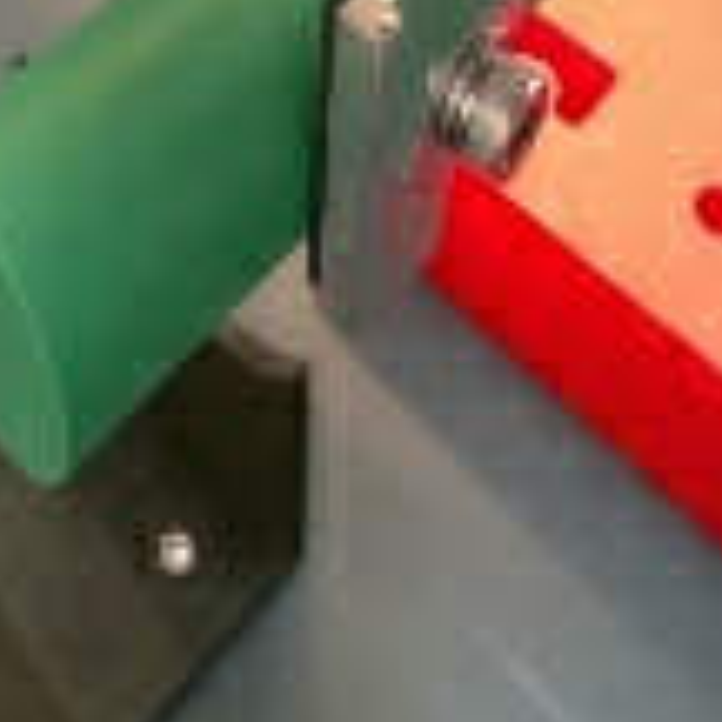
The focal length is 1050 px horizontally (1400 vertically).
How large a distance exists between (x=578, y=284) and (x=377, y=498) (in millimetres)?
76

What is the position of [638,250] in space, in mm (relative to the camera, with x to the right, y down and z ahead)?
(77, -24, 309)

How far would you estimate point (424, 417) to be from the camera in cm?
33.9

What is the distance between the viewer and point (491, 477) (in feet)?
1.084

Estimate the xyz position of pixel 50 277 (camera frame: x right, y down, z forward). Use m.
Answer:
(-0.034, -0.007, 0.111)

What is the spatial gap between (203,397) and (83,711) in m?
0.074

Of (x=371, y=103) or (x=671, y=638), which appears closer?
(x=371, y=103)

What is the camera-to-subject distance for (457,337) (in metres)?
0.354

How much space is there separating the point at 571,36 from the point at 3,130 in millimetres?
263

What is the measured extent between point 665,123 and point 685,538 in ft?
0.309

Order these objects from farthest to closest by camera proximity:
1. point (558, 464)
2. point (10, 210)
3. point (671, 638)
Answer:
point (558, 464) > point (671, 638) > point (10, 210)

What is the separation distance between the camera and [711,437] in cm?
30.6

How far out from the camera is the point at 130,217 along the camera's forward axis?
11.7 cm

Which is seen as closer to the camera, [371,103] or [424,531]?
[371,103]

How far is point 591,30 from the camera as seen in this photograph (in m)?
0.349

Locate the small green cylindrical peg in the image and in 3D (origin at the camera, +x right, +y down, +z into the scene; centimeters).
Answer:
[163, 143], at (-2.3, -1.9, 12.0)

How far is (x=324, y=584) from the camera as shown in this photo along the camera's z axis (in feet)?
1.019

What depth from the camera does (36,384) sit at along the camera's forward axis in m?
0.115
